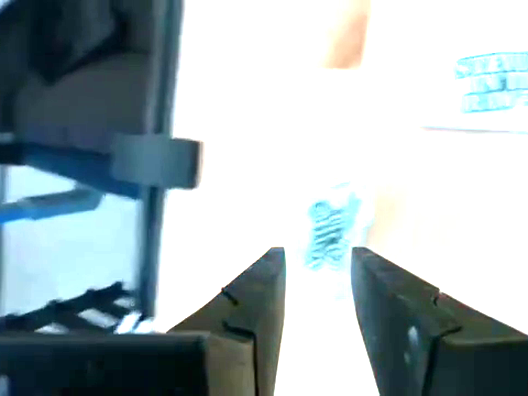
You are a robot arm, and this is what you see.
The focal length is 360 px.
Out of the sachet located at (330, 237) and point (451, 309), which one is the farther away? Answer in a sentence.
My answer is the sachet located at (330, 237).
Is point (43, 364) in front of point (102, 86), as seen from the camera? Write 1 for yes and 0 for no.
1
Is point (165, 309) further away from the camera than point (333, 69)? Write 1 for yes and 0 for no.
1
